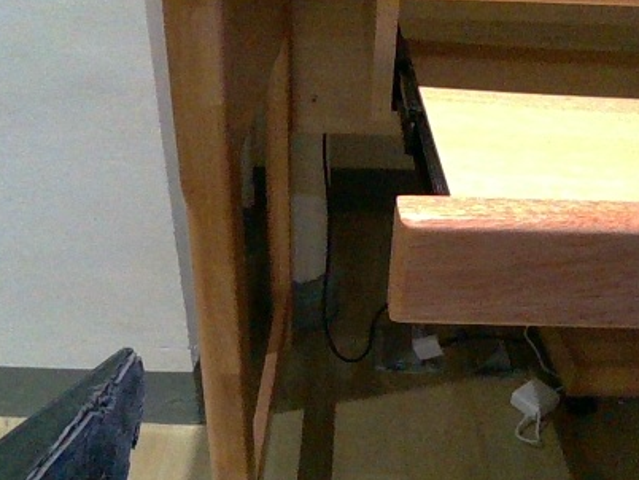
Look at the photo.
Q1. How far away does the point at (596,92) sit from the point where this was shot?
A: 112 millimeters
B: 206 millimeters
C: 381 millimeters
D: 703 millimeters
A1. C

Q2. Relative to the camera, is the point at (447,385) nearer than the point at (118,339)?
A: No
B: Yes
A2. A

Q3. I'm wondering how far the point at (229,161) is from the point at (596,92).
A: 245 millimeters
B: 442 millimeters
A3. A

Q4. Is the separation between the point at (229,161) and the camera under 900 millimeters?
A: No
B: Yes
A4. B

